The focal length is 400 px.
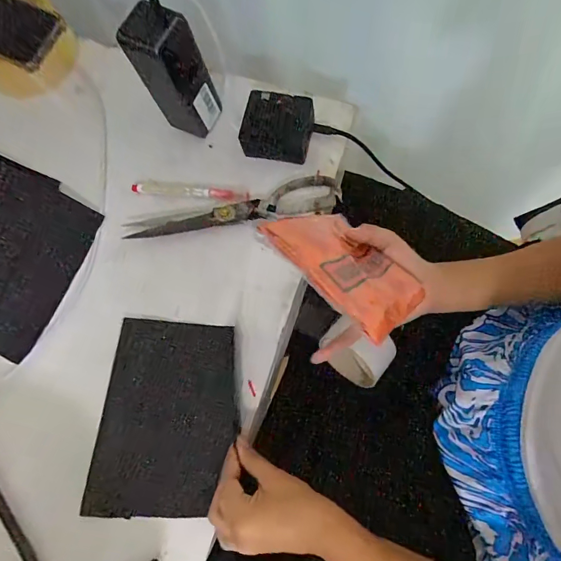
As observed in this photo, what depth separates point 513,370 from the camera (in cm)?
34.6

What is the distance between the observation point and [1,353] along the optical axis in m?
0.48

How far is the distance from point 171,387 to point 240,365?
7.8cm

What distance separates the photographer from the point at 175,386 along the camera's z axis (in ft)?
1.45

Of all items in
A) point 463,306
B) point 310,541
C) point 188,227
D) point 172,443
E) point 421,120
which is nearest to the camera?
point 310,541

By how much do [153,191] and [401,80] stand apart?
0.54 meters

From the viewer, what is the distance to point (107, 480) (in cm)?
41.6

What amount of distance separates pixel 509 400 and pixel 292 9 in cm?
74.4

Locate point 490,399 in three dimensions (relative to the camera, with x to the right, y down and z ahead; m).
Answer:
(0.202, 0.115, 0.348)

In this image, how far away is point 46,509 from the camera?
0.41 m

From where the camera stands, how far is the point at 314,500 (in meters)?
0.33

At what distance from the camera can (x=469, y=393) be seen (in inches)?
14.14

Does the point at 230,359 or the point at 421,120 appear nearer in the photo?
the point at 230,359

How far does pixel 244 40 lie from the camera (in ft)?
2.95

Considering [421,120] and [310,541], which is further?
[421,120]

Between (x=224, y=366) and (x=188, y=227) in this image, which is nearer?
(x=224, y=366)

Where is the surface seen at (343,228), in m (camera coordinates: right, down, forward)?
(0.058, -0.045, 0.354)

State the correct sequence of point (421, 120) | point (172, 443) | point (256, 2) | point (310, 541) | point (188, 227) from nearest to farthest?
1. point (310, 541)
2. point (172, 443)
3. point (188, 227)
4. point (256, 2)
5. point (421, 120)

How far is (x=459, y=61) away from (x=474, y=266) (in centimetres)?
47.6

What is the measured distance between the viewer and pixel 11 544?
0.41 meters

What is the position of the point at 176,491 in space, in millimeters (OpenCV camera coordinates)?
(-100, 211, 402)

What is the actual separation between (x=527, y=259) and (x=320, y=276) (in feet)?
0.77

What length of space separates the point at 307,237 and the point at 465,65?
0.60 m
